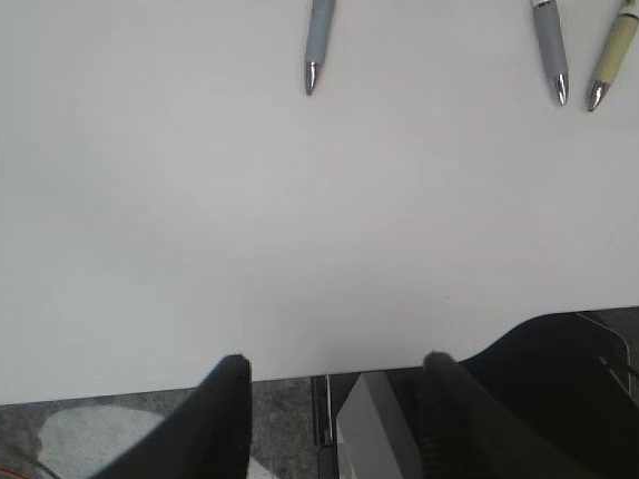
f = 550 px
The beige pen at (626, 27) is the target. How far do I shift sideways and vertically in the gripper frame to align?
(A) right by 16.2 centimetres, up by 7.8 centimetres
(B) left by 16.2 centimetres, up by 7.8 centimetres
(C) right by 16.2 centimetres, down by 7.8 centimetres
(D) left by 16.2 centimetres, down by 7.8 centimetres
(A) right by 16.2 centimetres, up by 7.8 centimetres
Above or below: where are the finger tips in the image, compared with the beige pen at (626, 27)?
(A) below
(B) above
(A) below
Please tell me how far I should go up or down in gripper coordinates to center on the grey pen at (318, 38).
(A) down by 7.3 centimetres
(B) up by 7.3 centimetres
(B) up by 7.3 centimetres
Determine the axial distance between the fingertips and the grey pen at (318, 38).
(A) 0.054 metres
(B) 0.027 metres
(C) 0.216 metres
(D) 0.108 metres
(C) 0.216 metres
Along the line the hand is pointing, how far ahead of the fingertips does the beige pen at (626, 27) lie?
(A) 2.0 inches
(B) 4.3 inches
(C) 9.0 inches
(C) 9.0 inches
